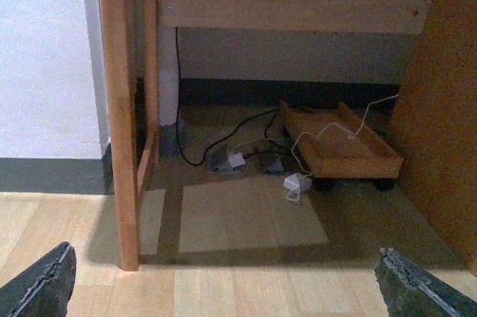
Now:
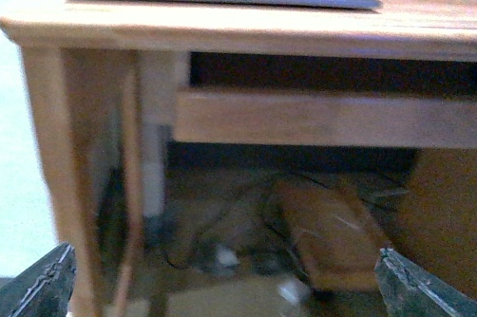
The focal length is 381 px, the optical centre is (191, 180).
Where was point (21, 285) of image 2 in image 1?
on the gripper
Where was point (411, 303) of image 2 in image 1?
on the gripper
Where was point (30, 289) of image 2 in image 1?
on the gripper
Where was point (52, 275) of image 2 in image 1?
on the gripper
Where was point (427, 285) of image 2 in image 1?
on the gripper
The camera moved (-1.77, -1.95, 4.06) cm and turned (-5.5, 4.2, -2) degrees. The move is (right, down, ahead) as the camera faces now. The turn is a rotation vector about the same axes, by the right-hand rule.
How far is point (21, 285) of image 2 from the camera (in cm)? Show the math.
Match in image 1: it moves with the camera, so can't triangulate
Depth ≈ 8.0 cm
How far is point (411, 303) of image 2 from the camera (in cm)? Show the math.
Match in image 1: it moves with the camera, so can't triangulate
Depth ≈ 8.6 cm
